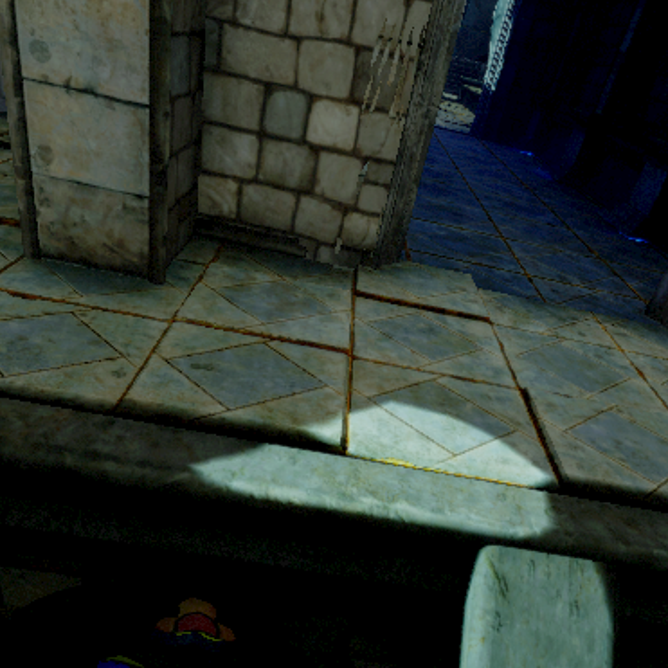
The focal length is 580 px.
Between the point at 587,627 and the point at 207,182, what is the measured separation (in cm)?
397

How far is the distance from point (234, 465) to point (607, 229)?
7661 mm

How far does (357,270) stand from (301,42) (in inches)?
62.7

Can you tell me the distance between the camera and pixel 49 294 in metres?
3.50

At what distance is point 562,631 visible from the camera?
225 cm

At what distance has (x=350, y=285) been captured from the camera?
4648 millimetres

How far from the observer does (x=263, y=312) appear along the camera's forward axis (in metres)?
3.74

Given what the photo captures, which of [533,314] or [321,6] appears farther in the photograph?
[533,314]

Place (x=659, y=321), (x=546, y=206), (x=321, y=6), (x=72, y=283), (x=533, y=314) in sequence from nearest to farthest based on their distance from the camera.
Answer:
(x=72, y=283), (x=321, y=6), (x=533, y=314), (x=659, y=321), (x=546, y=206)

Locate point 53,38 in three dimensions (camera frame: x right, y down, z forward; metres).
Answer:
(-1.47, -1.51, 3.39)

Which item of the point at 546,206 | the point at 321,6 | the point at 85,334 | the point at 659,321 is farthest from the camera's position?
the point at 546,206

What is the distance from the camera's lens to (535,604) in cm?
229

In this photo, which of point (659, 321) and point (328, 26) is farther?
point (659, 321)

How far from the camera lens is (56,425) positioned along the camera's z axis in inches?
97.2

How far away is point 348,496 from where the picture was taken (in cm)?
239

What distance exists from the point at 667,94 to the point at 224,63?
8.39 metres

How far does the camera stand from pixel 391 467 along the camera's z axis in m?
2.63

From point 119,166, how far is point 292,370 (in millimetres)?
1617

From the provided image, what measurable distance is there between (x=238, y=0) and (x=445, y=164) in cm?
677

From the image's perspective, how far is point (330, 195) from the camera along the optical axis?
15.4ft

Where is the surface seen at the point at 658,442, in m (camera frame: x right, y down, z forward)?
(1.88, 0.64, 3.20)

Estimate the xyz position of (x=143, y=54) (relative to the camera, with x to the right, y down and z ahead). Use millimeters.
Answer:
(-1007, -1444, 3392)
